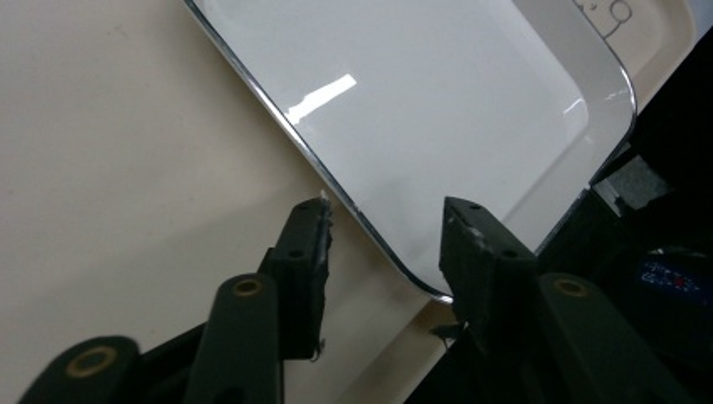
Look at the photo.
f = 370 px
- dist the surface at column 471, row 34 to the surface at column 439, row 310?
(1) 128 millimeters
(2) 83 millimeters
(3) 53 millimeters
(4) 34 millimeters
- 1
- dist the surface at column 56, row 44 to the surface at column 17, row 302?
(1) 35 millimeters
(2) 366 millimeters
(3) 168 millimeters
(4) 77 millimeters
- 4
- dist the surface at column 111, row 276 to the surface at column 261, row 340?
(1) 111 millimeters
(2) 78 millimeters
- 2
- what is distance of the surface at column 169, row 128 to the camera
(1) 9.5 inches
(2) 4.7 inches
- 2
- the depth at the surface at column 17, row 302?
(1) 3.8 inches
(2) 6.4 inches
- 1
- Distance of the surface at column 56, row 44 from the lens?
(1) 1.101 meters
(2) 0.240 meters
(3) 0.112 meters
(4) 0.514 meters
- 3
